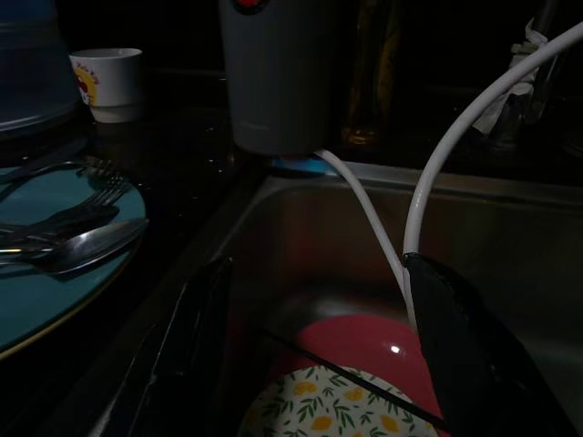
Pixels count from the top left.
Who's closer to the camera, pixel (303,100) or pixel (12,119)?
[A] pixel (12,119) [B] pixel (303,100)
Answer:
[B]
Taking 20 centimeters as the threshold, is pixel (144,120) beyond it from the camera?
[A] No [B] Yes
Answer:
[B]
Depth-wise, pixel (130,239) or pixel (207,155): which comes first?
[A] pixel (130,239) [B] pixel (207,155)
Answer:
[A]
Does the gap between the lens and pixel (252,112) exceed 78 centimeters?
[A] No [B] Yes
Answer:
[A]
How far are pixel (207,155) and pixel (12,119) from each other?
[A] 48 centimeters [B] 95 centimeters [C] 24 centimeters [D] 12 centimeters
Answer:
[C]
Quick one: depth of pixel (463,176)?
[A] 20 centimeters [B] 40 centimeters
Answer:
[B]
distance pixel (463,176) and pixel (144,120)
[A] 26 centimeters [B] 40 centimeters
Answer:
[B]
